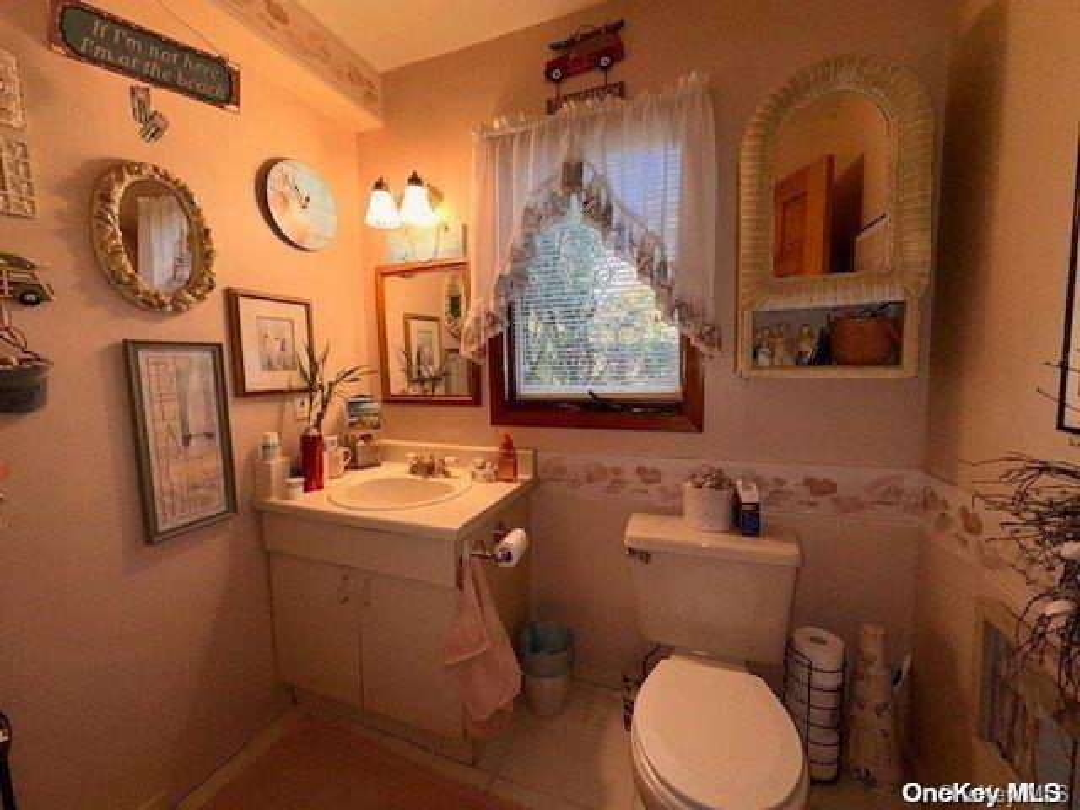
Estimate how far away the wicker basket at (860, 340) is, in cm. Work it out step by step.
Edges: (829, 337), (900, 337)
Actual span ~ 20.4 cm
Span in pixels = 900 - 829 = 71 px
Focal length ~ 430 px
Distance = focal length * actual span / span in pixels = 430 * 20.4 / 71 = 123.5 cm
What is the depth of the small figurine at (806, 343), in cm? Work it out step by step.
Edges: (810, 325), (802, 366)
Actual span ~ 13.0 cm
Span in pixels = sqrt((810 - 802)**2 + (366 - 325)**2) = 42 px
Distance = focal length * actual span / span in pixels = 430 * 13.0 / 42 = 133.1 cm
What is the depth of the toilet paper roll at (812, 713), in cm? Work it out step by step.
Edges: (787, 708), (841, 708)
Actual span ~ 17.3 cm
Span in pixels = 841 - 787 = 54 px
Distance = focal length * actual span / span in pixels = 430 * 17.3 / 54 = 137.8 cm
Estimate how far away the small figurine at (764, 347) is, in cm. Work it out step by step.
Edges: (763, 328), (763, 368)
Actual span ~ 12.9 cm
Span in pixels = 368 - 328 = 40 px
Distance = focal length * actual span / span in pixels = 430 * 12.9 / 40 = 138.7 cm
